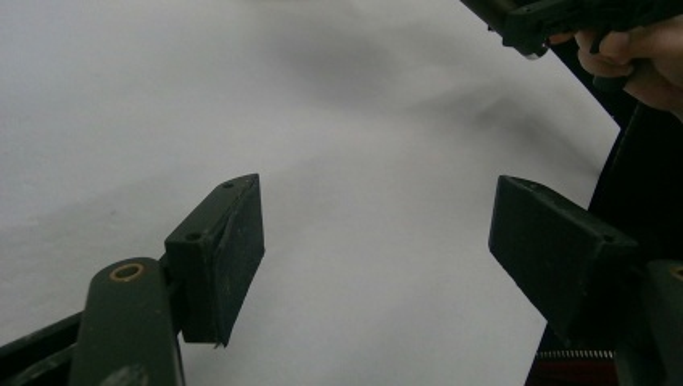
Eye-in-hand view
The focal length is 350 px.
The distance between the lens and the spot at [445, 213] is 8.9 inches.
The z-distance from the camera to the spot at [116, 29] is 6.6 inches.
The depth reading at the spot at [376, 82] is 10.0 inches.
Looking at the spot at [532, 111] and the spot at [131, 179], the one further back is the spot at [532, 111].
